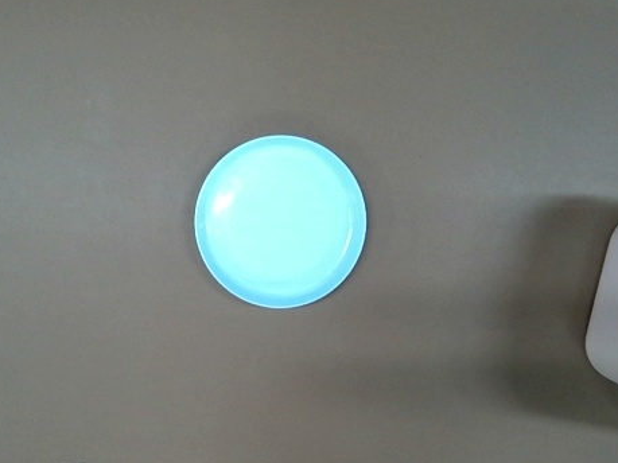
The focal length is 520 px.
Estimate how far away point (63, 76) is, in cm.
56.0
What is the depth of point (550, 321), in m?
0.595
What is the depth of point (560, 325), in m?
0.596
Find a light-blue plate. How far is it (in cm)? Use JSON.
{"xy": [280, 209], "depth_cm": 57.6}
